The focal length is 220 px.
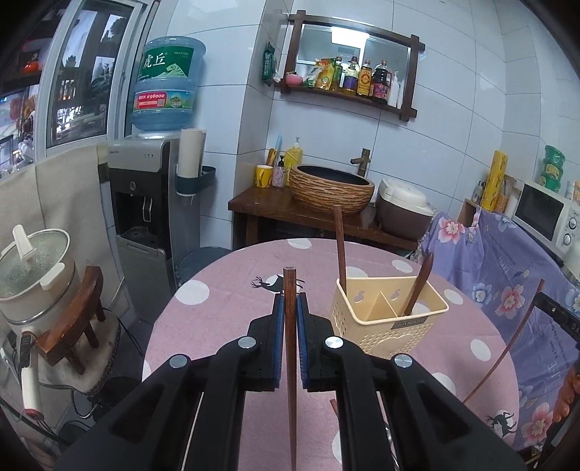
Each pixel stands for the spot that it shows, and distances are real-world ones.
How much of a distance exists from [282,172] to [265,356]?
1.091 m

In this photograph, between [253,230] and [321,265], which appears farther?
[253,230]

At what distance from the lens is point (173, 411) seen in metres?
0.042

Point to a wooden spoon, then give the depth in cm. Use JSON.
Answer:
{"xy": [421, 283], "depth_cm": 26.3}

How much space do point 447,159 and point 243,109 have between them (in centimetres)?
114.7

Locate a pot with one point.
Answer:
(33,275)

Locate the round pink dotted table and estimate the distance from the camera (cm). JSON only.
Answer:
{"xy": [225, 319], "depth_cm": 35.3}

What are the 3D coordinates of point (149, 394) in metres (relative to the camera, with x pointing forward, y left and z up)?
(0.045, 0.042, -0.045)

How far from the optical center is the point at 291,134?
44.16 inches

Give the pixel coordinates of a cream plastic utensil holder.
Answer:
[384, 319]

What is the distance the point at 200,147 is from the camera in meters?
0.647

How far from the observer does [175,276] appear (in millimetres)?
853

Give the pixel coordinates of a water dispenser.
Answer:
(145,217)

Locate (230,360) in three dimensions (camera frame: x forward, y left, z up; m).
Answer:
(0.065, 0.020, -0.039)

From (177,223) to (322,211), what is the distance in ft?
1.910

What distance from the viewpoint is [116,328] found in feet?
1.249

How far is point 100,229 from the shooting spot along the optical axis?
2.230ft

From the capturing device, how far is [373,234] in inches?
32.07

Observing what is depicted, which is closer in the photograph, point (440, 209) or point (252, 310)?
point (252, 310)

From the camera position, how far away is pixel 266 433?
0.195 metres

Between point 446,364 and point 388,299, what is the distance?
226mm

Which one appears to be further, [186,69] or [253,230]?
[253,230]

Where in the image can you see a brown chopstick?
(290, 362)
